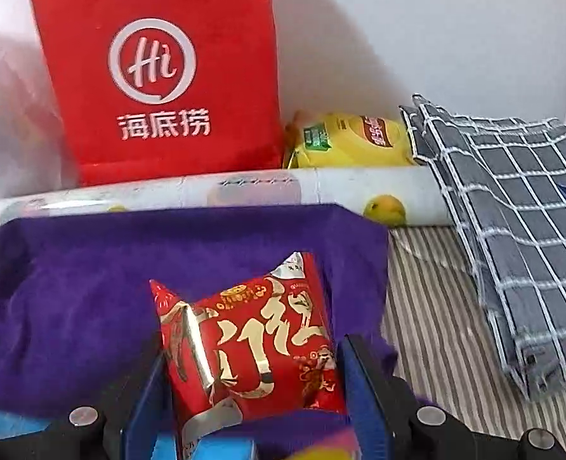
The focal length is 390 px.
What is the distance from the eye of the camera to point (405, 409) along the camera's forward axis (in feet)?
0.27

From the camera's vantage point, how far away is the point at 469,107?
0.48m

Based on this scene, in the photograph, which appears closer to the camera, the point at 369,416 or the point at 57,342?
the point at 369,416

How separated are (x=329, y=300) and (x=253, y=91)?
7.60 inches

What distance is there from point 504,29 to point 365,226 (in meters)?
0.36

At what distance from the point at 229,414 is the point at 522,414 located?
222 mm

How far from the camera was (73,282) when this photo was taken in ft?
1.01

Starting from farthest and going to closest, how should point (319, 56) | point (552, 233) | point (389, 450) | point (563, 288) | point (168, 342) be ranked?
point (319, 56) > point (552, 233) > point (563, 288) > point (168, 342) > point (389, 450)

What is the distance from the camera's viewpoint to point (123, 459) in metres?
0.07

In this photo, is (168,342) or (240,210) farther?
(240,210)

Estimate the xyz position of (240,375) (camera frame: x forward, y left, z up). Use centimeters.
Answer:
(9.8, 1.1, -3.8)

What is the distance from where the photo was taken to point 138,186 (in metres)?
0.35

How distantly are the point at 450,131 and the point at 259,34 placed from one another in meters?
0.19

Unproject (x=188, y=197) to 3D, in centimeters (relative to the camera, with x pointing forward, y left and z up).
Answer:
(34.1, 8.4, 2.9)

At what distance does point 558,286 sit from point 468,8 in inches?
13.84

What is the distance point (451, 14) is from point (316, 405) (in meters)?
0.48

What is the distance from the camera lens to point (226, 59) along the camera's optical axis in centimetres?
31.5

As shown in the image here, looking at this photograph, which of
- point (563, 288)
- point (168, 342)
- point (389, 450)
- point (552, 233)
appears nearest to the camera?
point (389, 450)

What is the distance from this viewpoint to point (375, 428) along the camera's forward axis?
0.08 meters

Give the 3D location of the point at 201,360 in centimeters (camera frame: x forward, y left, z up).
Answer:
(9.9, 2.2, -3.5)

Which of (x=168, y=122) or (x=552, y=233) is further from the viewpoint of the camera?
(x=168, y=122)

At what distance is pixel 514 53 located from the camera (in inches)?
16.70

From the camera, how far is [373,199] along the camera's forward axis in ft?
1.13
